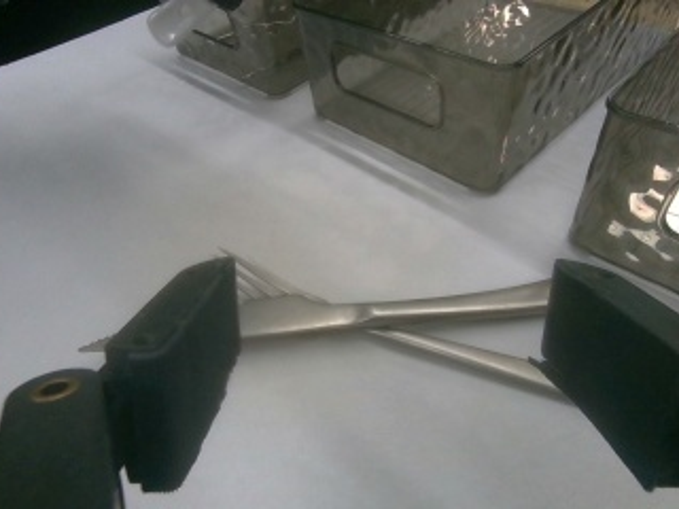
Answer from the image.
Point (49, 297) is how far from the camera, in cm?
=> About 24.6cm.
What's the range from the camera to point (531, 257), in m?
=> About 0.224m.
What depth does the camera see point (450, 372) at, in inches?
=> About 7.5in.
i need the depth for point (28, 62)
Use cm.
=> About 45.1cm.
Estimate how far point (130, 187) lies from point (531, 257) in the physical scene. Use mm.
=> About 247mm.
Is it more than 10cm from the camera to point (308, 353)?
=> Yes.
